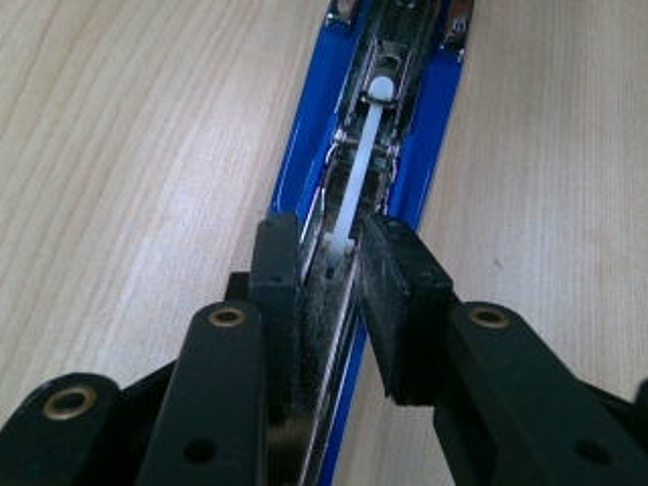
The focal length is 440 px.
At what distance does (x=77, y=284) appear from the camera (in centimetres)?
13.6

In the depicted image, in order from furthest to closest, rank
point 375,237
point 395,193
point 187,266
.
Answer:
1. point 187,266
2. point 395,193
3. point 375,237

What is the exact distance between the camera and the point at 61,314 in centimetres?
13.2

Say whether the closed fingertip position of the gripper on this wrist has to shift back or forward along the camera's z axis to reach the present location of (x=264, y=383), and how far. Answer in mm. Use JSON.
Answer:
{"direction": "back", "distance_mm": 47}

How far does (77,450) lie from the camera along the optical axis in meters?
0.049

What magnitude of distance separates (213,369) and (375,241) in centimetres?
4.4

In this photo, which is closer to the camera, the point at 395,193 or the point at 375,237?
the point at 375,237

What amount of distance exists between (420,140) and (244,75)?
7.5 cm

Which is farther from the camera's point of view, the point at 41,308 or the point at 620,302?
the point at 620,302

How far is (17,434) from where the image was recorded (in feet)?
0.164

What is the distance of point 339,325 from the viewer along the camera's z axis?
9.7cm

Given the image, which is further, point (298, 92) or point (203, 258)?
point (298, 92)

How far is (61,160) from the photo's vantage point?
0.150 m

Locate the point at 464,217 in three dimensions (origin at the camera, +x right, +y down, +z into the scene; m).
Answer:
(0.049, -0.009, 0.161)

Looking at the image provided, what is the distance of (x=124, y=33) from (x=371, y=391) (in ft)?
0.549

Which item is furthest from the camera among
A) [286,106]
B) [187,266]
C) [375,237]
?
[286,106]

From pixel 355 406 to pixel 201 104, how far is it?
0.398 ft

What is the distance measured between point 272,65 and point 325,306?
4.60 inches

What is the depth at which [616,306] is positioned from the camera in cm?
15.6

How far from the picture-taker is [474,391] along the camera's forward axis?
0.065 m

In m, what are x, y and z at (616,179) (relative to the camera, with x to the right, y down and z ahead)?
(0.110, -0.024, 0.175)

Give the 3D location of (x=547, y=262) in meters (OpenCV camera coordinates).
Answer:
(0.077, 0.007, 0.159)

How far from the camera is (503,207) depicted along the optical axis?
0.164m

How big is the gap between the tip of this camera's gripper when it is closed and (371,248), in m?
0.021

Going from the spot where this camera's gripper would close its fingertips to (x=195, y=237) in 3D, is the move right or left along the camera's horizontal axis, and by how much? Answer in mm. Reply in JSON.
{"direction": "left", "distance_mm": 44}

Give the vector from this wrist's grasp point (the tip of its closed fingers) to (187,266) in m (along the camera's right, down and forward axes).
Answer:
(-0.045, 0.006, 0.031)
